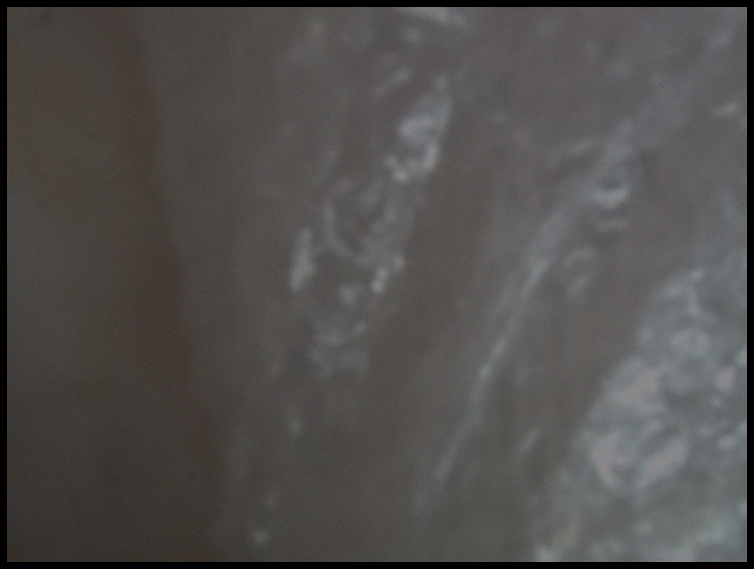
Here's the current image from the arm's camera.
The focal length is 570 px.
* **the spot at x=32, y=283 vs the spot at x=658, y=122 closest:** the spot at x=658, y=122
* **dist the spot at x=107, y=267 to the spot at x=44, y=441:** 0.9 inches
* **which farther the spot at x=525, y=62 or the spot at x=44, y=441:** the spot at x=44, y=441
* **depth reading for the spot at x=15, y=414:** 3.6 inches
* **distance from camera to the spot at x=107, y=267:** 4.0 inches
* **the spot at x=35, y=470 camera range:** 3.6 inches
